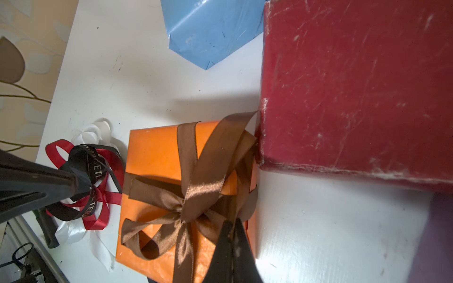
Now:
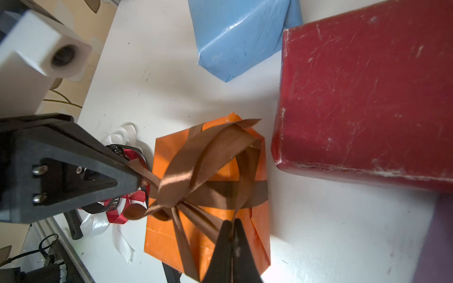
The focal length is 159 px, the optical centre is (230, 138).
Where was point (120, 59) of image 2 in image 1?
[89, 46]
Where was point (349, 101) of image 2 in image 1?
[342, 87]
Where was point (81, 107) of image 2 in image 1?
[49, 102]
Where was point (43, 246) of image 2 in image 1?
[18, 256]
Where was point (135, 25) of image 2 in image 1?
[103, 6]
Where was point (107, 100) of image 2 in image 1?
[77, 93]
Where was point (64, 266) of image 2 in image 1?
[41, 277]
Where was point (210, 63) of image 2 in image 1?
[184, 47]
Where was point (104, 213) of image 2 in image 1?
[80, 219]
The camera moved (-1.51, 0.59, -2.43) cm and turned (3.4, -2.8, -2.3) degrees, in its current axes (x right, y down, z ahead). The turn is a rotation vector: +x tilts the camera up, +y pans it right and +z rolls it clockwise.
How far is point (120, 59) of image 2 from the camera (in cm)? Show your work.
Same point in image 1: (89, 46)
Lens distortion: small, but non-square pixels can throw off triangulation
Depth by eye ≈ 46.9 cm
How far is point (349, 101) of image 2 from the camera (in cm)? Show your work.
Same point in image 1: (342, 87)
Lens distortion: small
With the camera's turn undone = (342, 87) rotated by (-3.4, 2.8, 2.3) degrees = (354, 100)
Shift in x = 354 − 349 = 5 px, too small to triangulate
Depth by eye ≈ 12.5 cm
